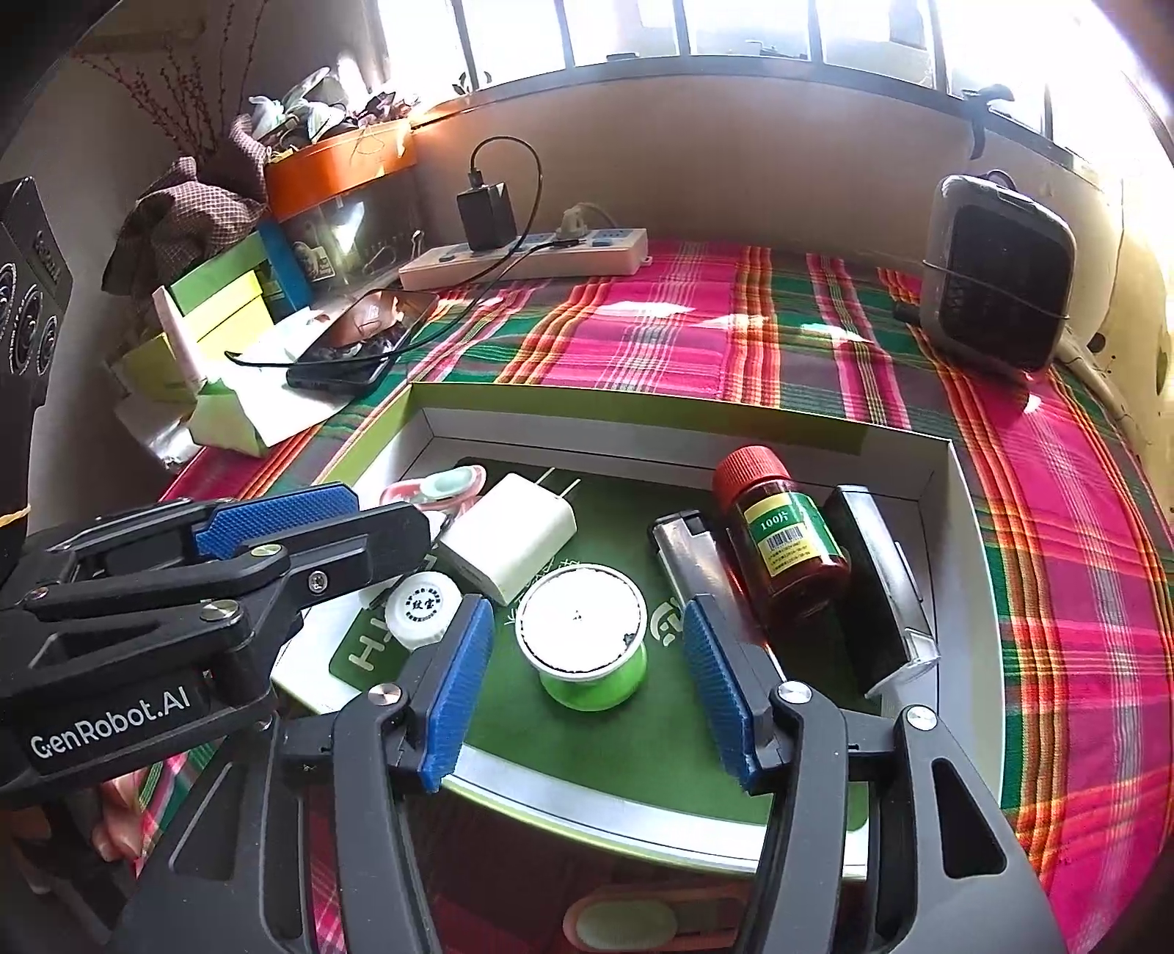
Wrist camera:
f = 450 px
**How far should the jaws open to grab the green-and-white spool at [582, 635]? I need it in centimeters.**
3.2 centimeters or so.

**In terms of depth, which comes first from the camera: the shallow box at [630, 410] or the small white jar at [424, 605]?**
It's the small white jar.

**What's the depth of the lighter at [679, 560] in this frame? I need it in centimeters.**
Around 14.4 centimeters.

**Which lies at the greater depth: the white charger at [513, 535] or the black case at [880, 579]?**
Looks like the white charger.

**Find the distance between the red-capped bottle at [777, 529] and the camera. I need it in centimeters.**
It's about 12.2 centimeters away.

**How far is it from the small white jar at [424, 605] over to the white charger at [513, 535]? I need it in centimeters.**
Straight line: 3.8 centimeters.

